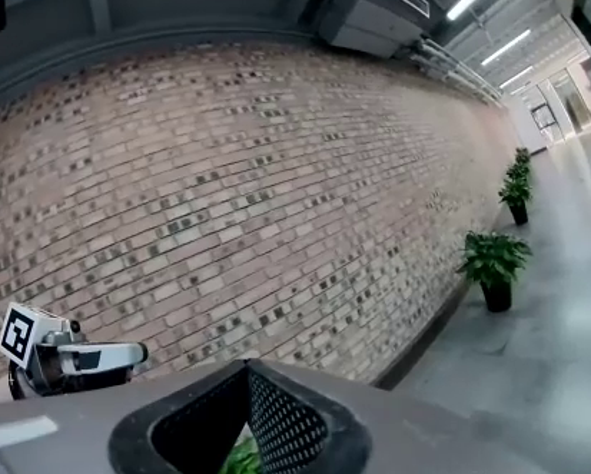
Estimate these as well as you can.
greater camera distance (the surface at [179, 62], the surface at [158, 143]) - The surface at [179, 62]
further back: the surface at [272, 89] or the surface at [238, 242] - The surface at [272, 89]
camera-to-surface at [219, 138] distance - 1051 mm
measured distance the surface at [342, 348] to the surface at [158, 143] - 1432 mm
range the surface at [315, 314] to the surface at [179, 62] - 1728 mm
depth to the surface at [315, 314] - 1061 mm
